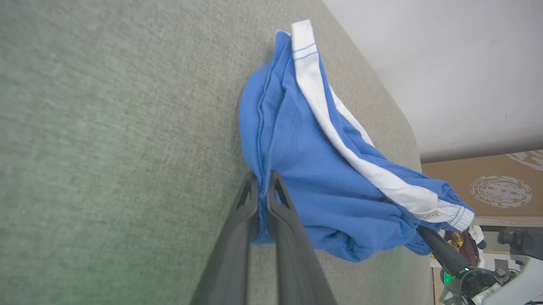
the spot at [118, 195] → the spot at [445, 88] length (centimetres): 79.8
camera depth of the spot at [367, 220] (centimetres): 16.4
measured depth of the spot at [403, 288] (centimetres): 30.9
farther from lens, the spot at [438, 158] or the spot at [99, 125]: spot at [438, 158]
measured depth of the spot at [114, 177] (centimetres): 9.0
